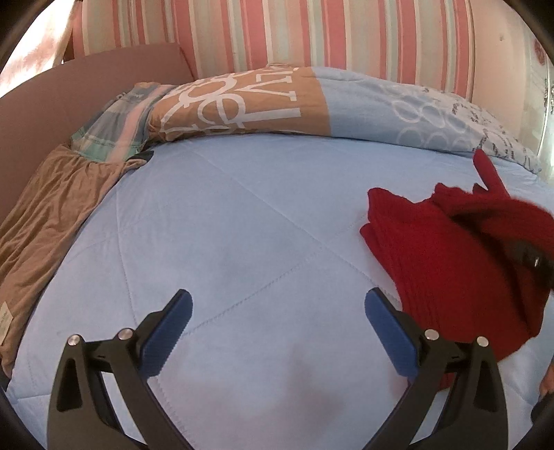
Find the depth of pixel column 218, row 383. -> approximately 14.7 centimetres
From the camera's point of view, is the bed at column 242, row 225 or pixel column 303, row 267 farther away? -> the bed at column 242, row 225
Which is further into the scene, pixel column 305, row 116 or pixel column 360, row 294? -> pixel column 305, row 116
What is the depth value of pixel column 205, row 326? -> approximately 18.9 centimetres
Guess how far pixel column 253, row 332 is from the lens. -> approximately 18.5 centimetres
What is the direct line distance between pixel column 347, row 232 and the bed at column 242, row 225? -> approximately 14.3 centimetres
Work out how far pixel column 347, row 232 is from the camera's viewpoint. -> approximately 27.4 centimetres
